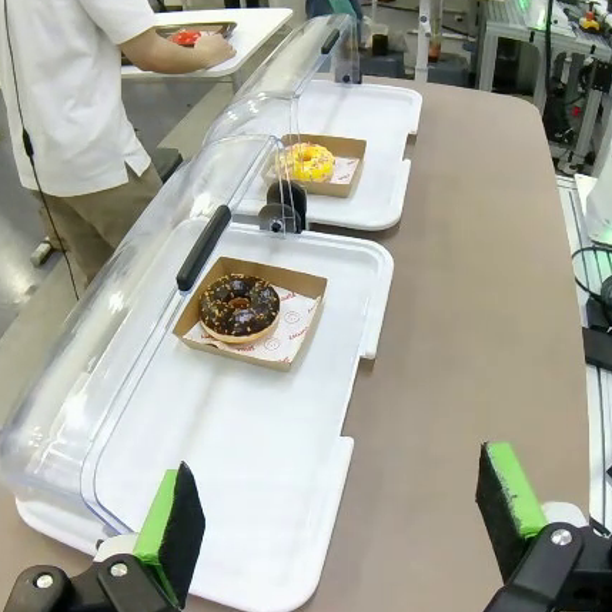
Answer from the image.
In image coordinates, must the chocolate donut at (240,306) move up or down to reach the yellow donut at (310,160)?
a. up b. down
a
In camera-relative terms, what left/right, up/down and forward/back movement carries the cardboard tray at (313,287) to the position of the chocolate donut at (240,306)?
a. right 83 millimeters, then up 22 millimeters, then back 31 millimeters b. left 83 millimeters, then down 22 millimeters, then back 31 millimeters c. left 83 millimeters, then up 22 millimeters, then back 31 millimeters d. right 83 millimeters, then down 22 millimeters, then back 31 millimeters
b
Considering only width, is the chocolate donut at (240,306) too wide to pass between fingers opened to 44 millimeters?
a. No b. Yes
b
